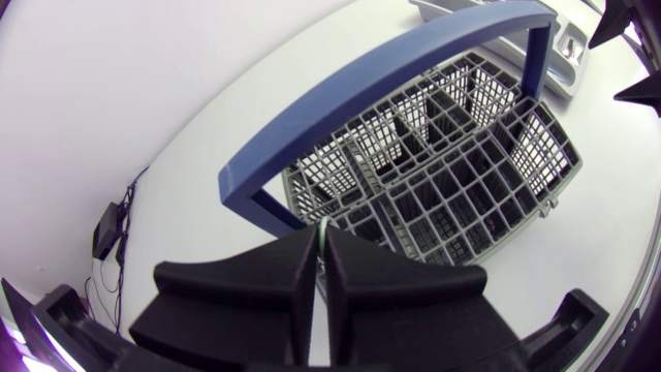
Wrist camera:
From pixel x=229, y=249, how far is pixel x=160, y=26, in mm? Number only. 508
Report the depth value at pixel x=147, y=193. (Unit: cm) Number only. 53.3
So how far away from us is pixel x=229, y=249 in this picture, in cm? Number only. 33.0
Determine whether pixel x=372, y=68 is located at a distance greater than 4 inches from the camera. No.
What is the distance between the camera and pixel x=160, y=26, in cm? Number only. 36.9
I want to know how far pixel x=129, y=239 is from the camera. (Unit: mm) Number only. 492
